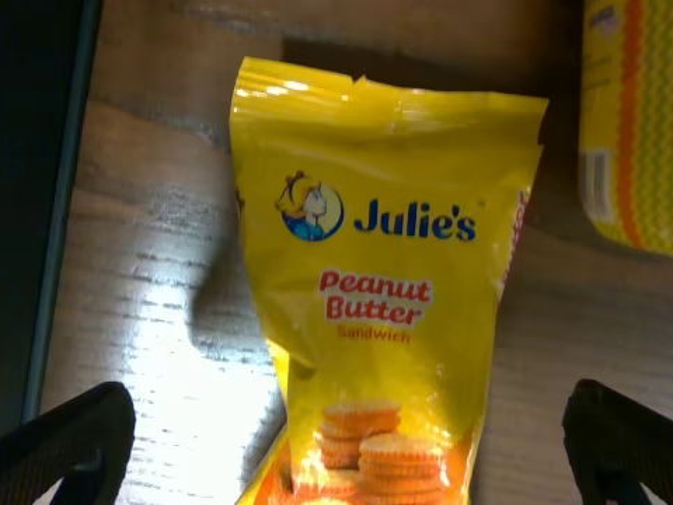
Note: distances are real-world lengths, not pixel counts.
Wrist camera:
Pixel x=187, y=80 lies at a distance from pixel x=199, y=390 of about 7.7 centimetres.
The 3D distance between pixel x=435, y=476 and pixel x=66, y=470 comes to 6.9 centimetres.
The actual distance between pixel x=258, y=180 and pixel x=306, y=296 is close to 2.5 centimetres.
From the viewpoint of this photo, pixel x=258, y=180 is 8.9 centimetres away.
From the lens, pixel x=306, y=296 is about 9.0 centimetres away.
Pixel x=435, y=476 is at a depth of 9.3 centimetres.
